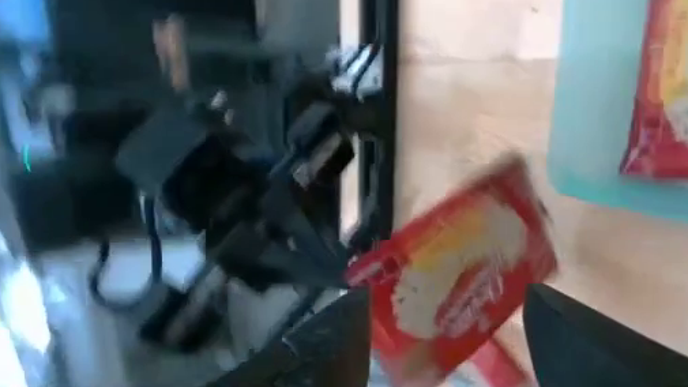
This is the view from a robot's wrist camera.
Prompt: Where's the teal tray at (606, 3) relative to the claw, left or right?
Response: Right, judging by the image.

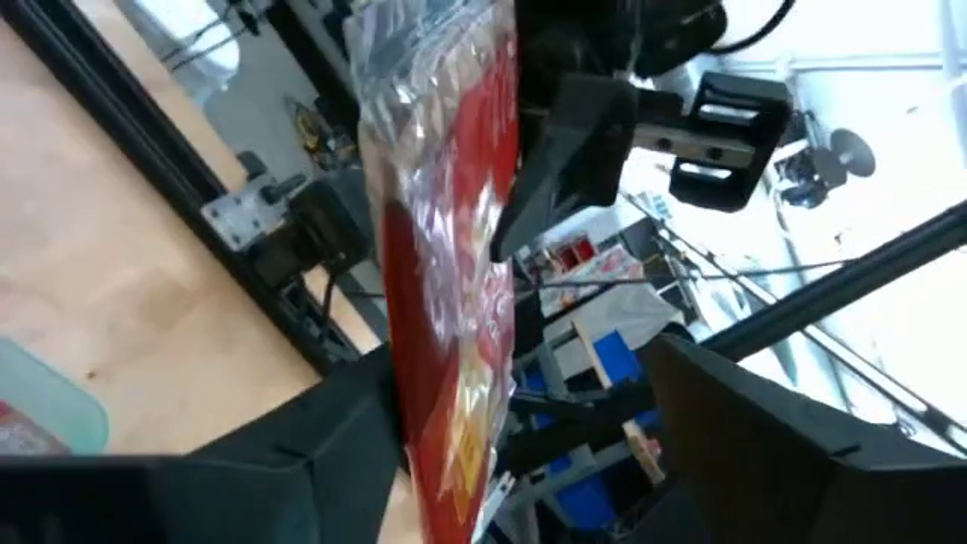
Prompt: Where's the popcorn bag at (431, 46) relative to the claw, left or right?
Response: Left, judging by the image.

